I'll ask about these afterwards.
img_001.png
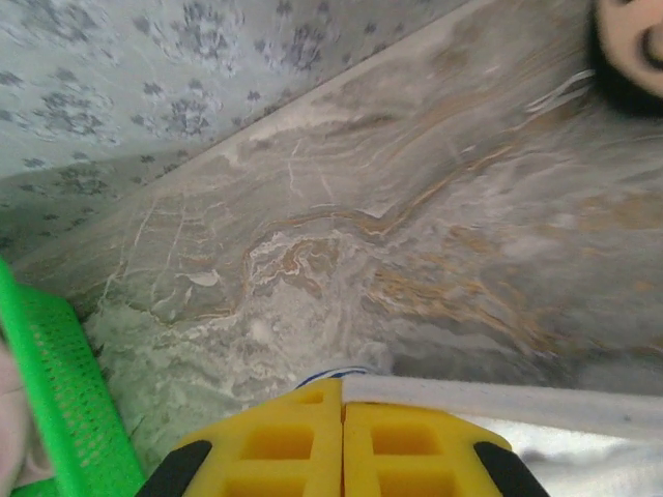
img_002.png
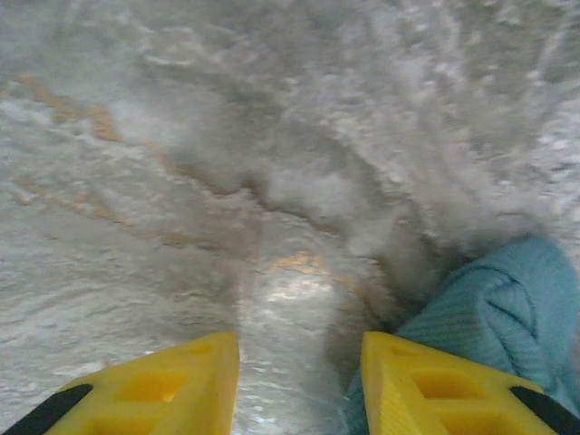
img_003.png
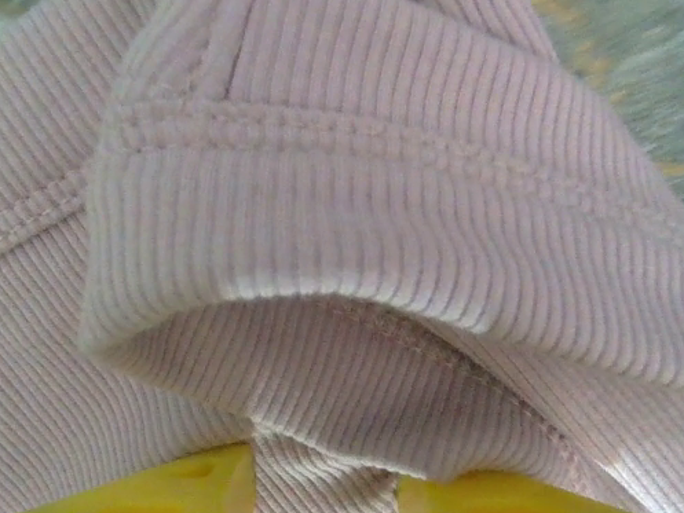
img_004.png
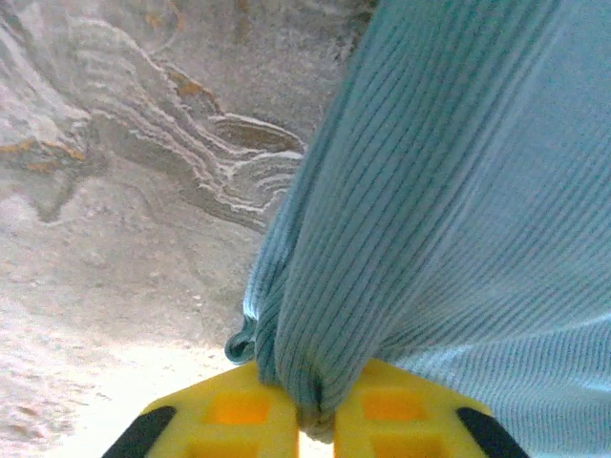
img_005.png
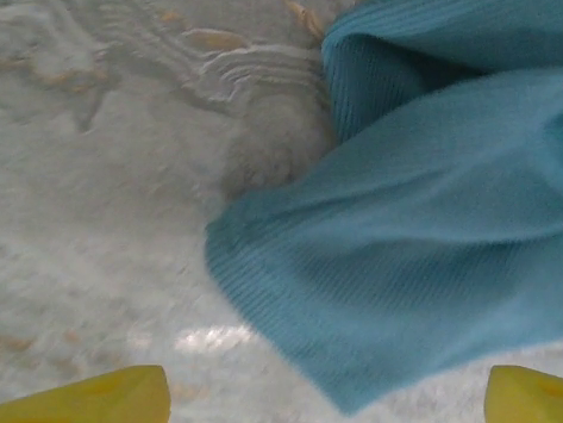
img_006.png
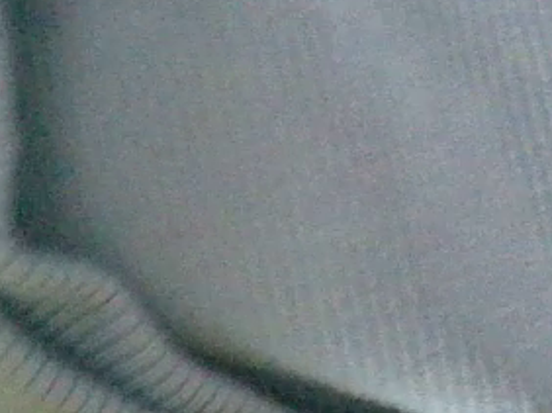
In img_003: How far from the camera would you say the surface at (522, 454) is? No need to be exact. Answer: The scene depth at the surface at (522, 454) is 8 cm.
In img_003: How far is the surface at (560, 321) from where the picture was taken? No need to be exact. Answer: Along the camera's viewing axis, the surface at (560, 321) is 6 cm out.
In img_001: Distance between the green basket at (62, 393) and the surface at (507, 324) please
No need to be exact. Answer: Measured point to point, the green basket at (62, 393) and the surface at (507, 324) are 32 cm apart.
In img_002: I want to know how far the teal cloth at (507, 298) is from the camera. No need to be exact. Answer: The teal cloth at (507, 298) is at a depth of 8 cm.
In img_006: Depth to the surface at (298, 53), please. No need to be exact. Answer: The estimated depth of the surface at (298, 53) from the camera is 8 cm.
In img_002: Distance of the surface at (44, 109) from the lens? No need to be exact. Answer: The distance between the camera and the surface at (44, 109) comes out to 7 cm.
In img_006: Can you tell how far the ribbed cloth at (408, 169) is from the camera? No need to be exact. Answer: The depth of the ribbed cloth at (408, 169) is 8 cm.
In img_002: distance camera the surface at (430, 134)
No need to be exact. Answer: The distance between the camera and the surface at (430, 134) comes out to 7 cm.
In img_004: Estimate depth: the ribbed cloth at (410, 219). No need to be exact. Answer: The depth of the ribbed cloth at (410, 219) is 6 cm.
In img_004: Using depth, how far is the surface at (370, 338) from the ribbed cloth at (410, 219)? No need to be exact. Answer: The straight-line distance between the surface at (370, 338) and the ribbed cloth at (410, 219) is 2 cm.
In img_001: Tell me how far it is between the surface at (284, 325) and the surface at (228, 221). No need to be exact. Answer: A string stretched from the surface at (284, 325) to the surface at (228, 221) would measure 11 cm.
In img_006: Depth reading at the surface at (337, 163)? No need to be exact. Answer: The surface at (337, 163) is at a depth of 8 cm.
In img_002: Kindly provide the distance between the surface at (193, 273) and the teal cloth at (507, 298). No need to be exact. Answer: The surface at (193, 273) and the teal cloth at (507, 298) sit about 7 cm from each other.
